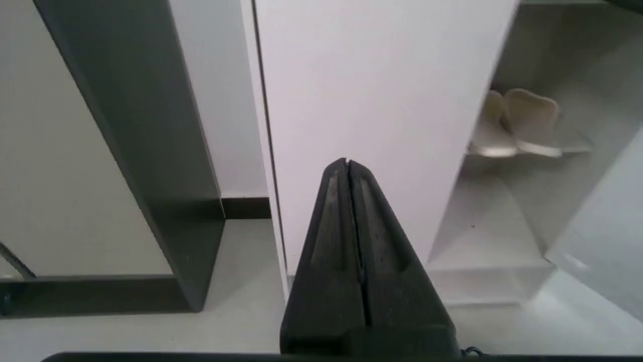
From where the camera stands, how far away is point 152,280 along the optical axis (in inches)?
23.39

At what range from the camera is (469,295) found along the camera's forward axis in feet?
2.202

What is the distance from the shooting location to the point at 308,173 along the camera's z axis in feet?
1.404

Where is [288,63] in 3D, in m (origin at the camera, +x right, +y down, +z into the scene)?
(-0.029, -0.120, 0.333)

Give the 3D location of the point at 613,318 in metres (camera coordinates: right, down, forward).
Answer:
(0.579, 0.261, 0.651)

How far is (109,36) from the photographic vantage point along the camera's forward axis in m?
0.386

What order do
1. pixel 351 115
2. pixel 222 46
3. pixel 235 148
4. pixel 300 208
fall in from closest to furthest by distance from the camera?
pixel 351 115 → pixel 300 208 → pixel 222 46 → pixel 235 148

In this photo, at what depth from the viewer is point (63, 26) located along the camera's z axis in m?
0.319

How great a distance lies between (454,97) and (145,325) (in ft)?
2.244

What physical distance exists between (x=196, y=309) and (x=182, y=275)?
0.114 m

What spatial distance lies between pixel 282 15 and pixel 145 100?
10.39 inches

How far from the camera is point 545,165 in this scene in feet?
1.948

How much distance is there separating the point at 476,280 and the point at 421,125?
41.0 cm

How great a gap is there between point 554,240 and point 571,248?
0.112ft

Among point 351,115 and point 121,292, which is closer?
point 351,115

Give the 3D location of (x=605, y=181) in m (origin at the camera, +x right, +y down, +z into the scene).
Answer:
(0.394, -0.004, 0.454)

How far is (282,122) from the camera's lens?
377 millimetres

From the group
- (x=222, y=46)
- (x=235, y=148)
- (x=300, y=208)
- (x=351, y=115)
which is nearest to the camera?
(x=351, y=115)

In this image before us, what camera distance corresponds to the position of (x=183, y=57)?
0.590m

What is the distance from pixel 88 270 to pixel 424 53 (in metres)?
0.608

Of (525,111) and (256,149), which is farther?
(256,149)

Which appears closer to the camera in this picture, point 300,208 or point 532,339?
point 300,208

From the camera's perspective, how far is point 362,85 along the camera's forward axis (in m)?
0.351
